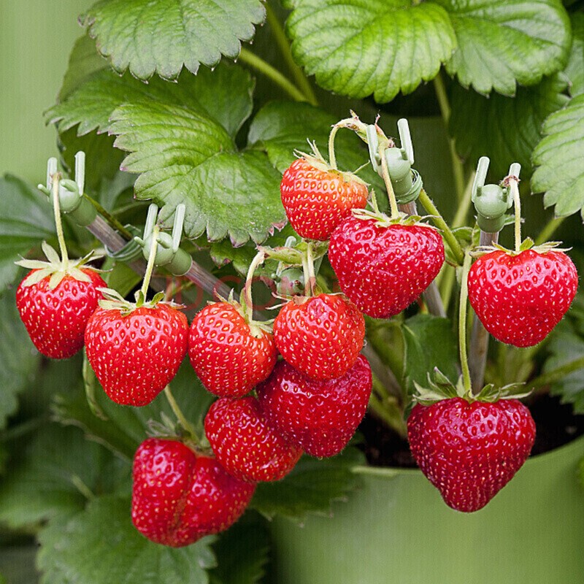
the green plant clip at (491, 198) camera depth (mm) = 324
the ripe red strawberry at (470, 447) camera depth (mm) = 366
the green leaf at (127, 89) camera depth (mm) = 442
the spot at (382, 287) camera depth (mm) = 320
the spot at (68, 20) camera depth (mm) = 558
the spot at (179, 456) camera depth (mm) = 405
